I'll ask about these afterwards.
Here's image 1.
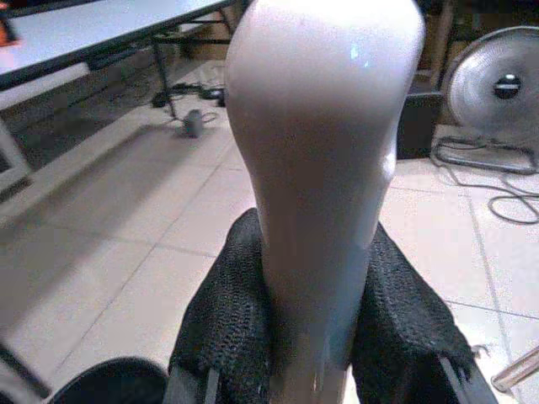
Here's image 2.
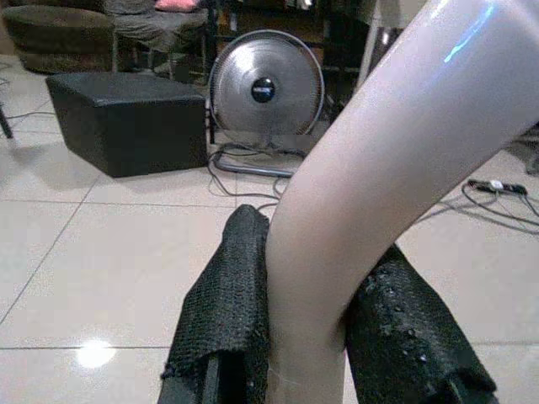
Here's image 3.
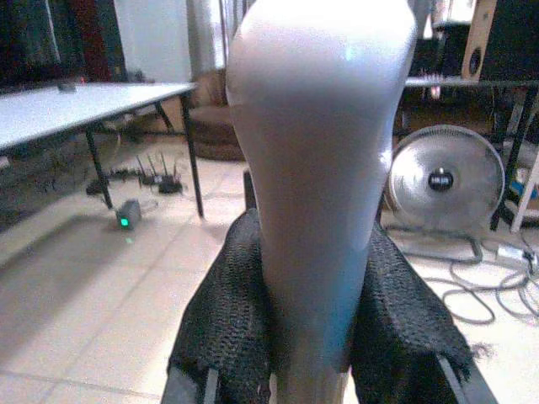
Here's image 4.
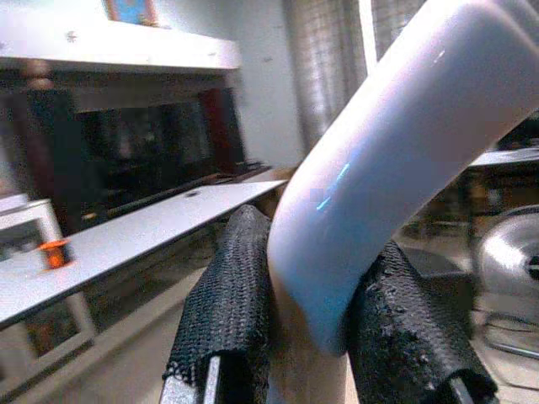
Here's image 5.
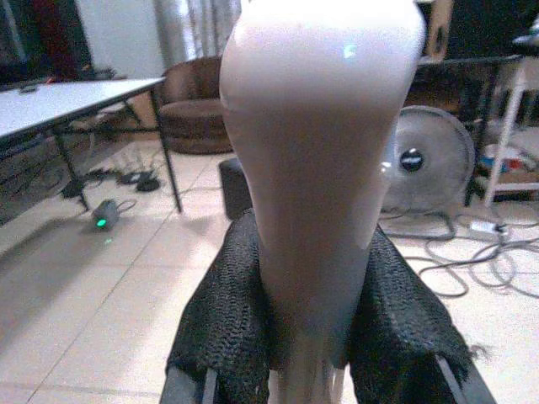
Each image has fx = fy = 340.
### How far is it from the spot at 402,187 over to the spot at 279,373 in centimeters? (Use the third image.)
132.0 centimeters.

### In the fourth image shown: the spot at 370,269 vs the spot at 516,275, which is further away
The spot at 516,275.

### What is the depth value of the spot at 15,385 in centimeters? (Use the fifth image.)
89.3 centimeters.

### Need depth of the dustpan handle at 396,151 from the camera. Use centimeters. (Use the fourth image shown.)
6.0 centimeters.

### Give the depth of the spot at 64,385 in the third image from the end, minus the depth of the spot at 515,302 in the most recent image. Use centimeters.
-13.3 centimeters.

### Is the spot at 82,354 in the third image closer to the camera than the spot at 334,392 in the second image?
No.

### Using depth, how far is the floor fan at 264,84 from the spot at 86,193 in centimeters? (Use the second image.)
69.3 centimeters.

